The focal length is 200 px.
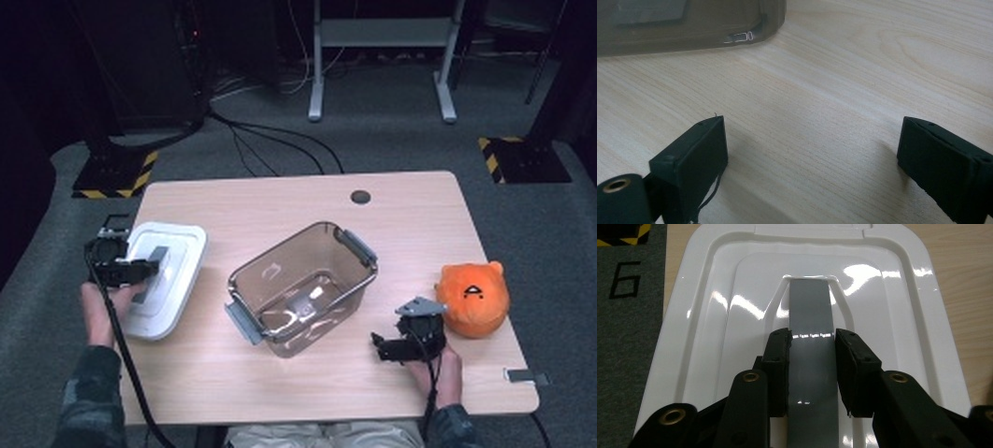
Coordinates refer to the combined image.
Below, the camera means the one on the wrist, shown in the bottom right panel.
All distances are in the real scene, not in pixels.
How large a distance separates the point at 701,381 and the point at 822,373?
0.093 m

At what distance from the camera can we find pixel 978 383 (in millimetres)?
216

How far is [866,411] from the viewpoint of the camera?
0.081 m

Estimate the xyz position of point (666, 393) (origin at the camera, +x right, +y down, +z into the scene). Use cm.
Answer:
(-8.0, 3.6, 12.5)

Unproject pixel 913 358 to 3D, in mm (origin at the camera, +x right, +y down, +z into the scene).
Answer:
(99, 18, 167)

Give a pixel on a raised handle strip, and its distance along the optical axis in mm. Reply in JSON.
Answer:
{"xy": [809, 322], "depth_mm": 130}

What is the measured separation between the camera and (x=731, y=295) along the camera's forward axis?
0.178m

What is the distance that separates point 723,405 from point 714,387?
85 mm

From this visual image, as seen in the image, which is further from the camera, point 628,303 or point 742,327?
point 628,303

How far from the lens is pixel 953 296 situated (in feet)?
0.859

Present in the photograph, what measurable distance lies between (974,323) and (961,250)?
0.414ft

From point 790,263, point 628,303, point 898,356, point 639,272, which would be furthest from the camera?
point 639,272

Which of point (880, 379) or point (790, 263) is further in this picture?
point (790, 263)

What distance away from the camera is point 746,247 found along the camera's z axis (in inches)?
7.83

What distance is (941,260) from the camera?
0.287m

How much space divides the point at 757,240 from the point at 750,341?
0.107m

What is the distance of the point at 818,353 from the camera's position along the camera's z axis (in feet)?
0.375

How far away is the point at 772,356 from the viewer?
8.0 cm
